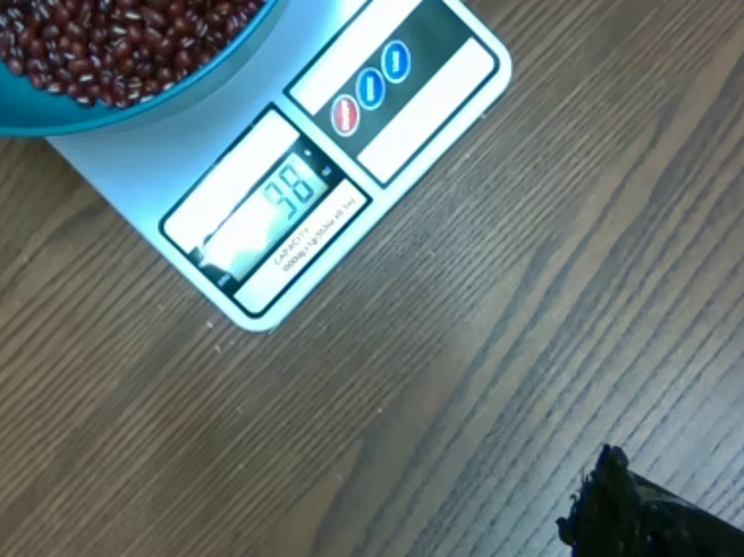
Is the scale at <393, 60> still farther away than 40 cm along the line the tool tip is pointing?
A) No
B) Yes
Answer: A
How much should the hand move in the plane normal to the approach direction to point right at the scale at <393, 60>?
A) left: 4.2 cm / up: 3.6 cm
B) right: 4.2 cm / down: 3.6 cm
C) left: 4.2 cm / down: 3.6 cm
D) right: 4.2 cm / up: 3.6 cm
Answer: D
